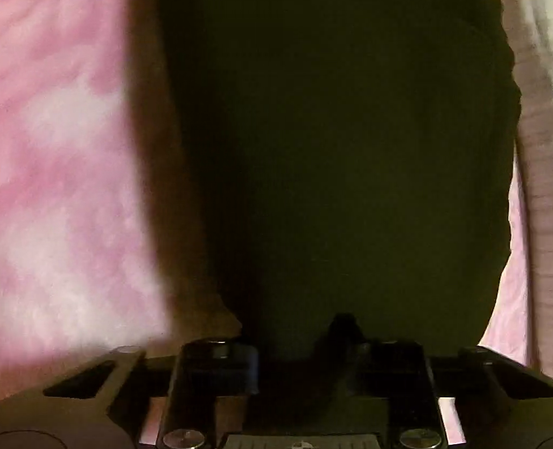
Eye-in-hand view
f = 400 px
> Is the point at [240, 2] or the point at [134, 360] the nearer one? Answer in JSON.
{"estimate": "point at [134, 360]"}
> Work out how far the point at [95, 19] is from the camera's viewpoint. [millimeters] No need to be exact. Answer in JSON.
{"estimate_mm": 122}
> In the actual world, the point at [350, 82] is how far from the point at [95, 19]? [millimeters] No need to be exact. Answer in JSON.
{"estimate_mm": 97}
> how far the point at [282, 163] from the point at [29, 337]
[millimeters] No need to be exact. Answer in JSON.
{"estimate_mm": 99}
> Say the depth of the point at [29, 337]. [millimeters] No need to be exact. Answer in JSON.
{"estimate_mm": 107}
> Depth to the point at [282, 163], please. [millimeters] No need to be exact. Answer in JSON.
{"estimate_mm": 114}
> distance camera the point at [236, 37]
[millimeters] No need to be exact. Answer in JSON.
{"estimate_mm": 110}
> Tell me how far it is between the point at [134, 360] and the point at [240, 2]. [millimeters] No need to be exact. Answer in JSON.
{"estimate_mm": 107}
